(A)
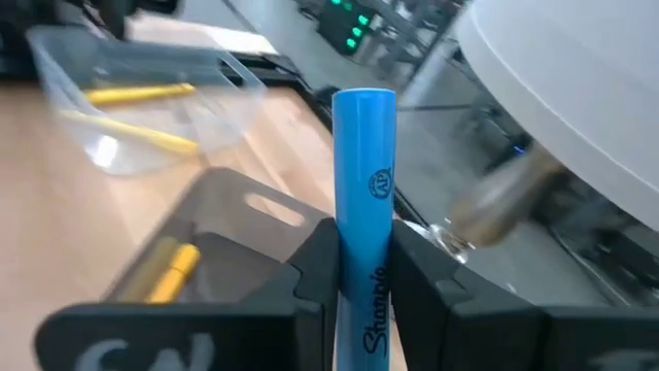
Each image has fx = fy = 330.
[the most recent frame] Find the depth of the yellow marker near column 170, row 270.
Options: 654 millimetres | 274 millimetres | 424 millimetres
274 millimetres
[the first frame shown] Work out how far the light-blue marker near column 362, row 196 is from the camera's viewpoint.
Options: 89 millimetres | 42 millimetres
89 millimetres
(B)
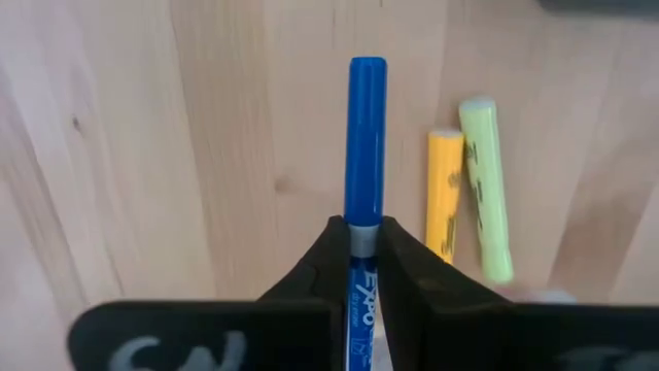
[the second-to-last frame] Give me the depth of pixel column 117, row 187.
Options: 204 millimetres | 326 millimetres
326 millimetres
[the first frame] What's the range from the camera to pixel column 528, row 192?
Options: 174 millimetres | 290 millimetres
290 millimetres
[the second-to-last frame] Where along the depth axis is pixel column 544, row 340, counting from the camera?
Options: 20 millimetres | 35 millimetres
35 millimetres
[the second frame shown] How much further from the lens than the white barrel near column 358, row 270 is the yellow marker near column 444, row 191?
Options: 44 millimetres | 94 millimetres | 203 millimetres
94 millimetres
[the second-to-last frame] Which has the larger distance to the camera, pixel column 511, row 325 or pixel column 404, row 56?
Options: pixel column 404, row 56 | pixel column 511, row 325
pixel column 404, row 56
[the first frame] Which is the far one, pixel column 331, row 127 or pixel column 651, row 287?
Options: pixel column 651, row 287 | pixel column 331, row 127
pixel column 651, row 287
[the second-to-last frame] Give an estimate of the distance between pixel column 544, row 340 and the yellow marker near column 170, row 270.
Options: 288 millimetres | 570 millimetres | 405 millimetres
288 millimetres
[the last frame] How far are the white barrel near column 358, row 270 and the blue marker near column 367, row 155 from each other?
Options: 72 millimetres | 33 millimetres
33 millimetres
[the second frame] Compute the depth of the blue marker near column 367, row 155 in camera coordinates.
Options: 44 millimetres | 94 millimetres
94 millimetres
